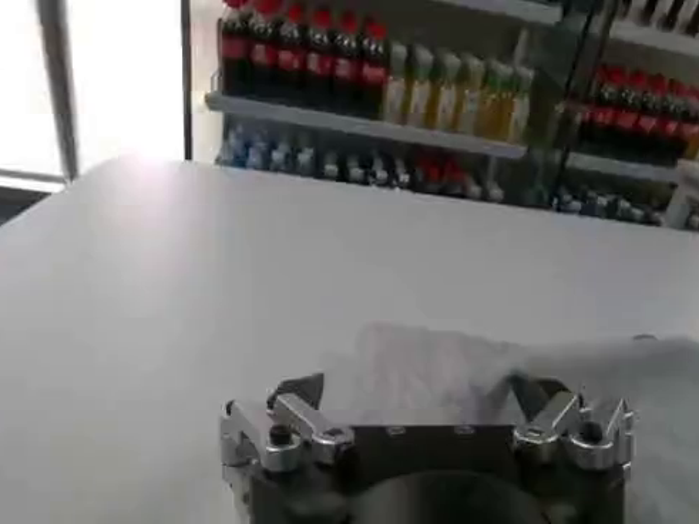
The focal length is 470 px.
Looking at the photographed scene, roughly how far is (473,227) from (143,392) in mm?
389

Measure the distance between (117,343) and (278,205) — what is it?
0.824 feet

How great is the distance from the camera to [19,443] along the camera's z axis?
225 mm

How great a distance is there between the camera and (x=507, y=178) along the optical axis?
4.822ft

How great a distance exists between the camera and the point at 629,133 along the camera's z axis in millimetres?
1334

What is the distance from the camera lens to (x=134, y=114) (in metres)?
1.88

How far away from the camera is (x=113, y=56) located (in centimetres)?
179.3

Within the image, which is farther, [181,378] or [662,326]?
[662,326]

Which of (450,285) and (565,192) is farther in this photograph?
(565,192)

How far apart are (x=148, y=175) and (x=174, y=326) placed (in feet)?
0.93

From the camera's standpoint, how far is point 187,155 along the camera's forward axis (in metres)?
1.24

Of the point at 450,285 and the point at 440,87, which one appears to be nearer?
the point at 450,285

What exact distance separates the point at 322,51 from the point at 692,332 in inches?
43.34

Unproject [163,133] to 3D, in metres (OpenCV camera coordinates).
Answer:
(-0.723, -0.504, 1.912)

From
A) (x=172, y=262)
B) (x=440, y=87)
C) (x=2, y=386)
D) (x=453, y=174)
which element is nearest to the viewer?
(x=2, y=386)

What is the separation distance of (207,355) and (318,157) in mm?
1215

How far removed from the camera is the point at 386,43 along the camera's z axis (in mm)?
1248

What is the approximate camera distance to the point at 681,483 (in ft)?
0.76

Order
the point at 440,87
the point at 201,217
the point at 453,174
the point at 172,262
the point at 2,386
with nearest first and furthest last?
the point at 2,386, the point at 172,262, the point at 201,217, the point at 440,87, the point at 453,174

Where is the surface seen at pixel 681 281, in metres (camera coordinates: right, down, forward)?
(0.364, 0.021, 0.481)

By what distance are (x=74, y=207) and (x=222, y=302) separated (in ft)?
0.67

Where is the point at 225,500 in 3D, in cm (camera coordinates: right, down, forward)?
(-5.4, 10.5, 21.0)

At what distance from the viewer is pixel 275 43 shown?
3.990 feet
